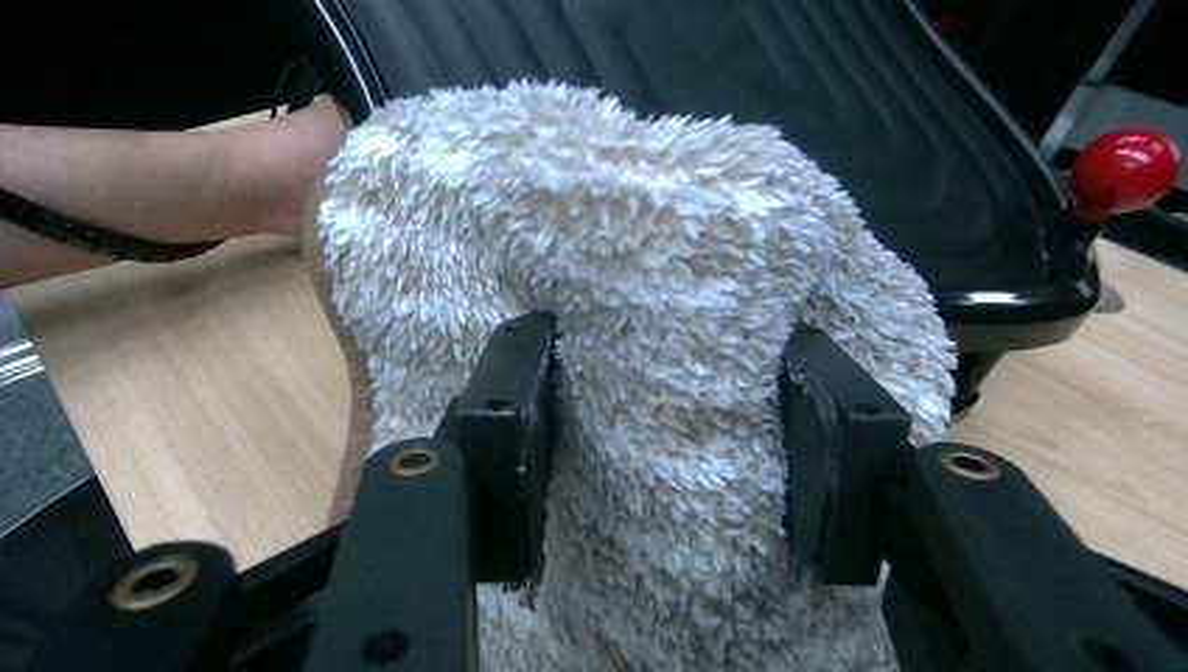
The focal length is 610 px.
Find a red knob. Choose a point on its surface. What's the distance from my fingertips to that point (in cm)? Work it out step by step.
Where the fingertips would meet: at (641, 370), depth ≈ 11.2 cm
Red knob: at (1122, 169), depth ≈ 18.2 cm
Forward = object depth - fingertip depth = 18.2 - 11.2 = 7.0 cm
Right of the fingertips ≈ 15.0 cm
Down from the fingertips ≈ -5.6 cm
Straight-line distance = √(forward² + right² + down²) = √(7.0² + 15.0² + (-5.6)²) = 17.5 cm
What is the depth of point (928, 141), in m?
0.259
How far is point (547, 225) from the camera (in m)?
0.098
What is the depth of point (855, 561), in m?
0.074
